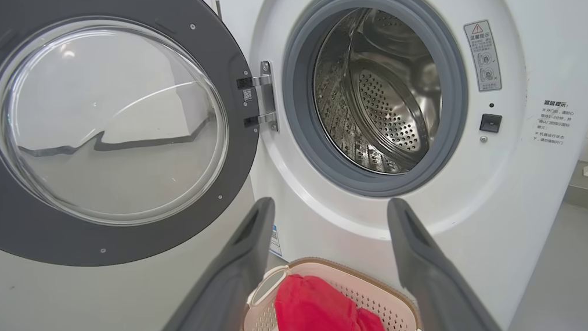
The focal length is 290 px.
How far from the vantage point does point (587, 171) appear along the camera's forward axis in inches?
36.14

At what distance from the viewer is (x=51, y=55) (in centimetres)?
38.9

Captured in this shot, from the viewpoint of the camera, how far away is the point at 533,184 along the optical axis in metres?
0.315

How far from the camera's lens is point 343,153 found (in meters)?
0.623

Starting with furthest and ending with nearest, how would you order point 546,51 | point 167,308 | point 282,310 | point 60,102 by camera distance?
point 167,308
point 282,310
point 60,102
point 546,51

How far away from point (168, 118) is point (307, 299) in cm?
39.7

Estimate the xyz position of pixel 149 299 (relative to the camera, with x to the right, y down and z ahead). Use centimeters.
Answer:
(-37.7, 35.0, 75.4)

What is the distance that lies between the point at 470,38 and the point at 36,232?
0.637 m

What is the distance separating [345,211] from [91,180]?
43.0 cm

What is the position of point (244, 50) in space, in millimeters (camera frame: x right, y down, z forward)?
(-96, -223, 583)

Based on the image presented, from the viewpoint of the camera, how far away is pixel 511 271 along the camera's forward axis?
0.365 meters

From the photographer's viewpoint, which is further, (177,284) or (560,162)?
(177,284)

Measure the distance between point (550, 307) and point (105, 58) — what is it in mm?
987

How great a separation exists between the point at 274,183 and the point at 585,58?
1.843 ft

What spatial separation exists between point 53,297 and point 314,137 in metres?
0.836

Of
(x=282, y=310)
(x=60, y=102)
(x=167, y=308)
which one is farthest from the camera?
(x=167, y=308)

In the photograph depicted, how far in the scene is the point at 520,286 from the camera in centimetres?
36.2

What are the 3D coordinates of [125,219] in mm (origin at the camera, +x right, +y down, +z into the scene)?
(-277, 90, 490)

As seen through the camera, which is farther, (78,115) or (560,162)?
(78,115)

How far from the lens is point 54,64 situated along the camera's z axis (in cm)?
39.2

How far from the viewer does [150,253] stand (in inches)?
20.87

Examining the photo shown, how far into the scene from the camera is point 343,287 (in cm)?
58.4

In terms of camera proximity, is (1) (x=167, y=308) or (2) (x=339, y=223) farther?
(1) (x=167, y=308)
